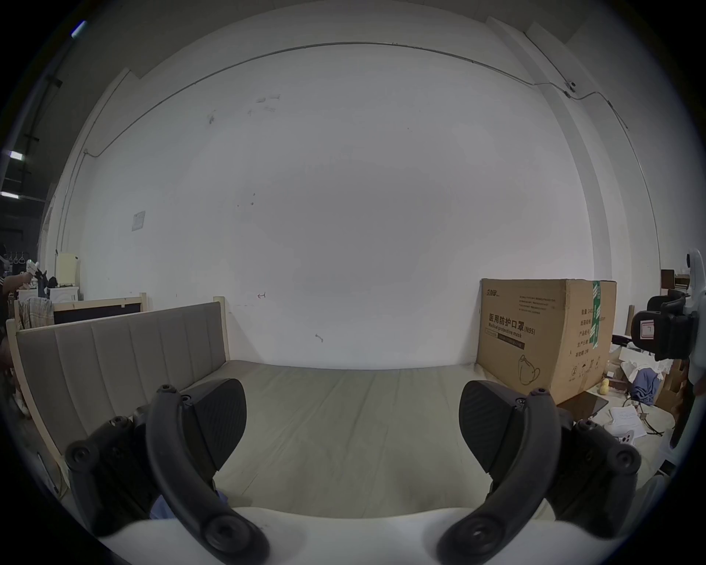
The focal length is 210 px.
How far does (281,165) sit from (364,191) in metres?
0.539

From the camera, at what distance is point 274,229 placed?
1.094m

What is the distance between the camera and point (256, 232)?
1.097 m

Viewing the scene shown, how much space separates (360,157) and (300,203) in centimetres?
44.3

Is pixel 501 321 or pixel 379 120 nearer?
pixel 501 321

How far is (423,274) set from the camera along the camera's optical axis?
1.080 meters

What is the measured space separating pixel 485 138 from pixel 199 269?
2.131 metres

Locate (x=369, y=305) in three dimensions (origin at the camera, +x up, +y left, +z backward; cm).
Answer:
(-11.3, -8.3, -108.9)

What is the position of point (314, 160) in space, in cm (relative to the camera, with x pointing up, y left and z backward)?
(72.2, 23.1, -108.3)

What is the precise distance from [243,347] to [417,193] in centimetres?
134.9

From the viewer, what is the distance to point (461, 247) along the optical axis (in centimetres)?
107.0

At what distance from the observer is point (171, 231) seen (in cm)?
110.2

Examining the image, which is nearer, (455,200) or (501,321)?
(501,321)

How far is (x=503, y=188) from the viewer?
41.09 inches

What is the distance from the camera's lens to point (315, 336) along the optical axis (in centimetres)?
109.5

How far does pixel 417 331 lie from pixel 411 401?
436 mm

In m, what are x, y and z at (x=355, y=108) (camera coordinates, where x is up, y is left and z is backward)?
(1.169, -0.013, -1.075)

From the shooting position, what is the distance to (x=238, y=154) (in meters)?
1.089

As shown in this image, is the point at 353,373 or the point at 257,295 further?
the point at 257,295

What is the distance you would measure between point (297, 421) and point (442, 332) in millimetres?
867

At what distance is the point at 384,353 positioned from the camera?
3.563ft
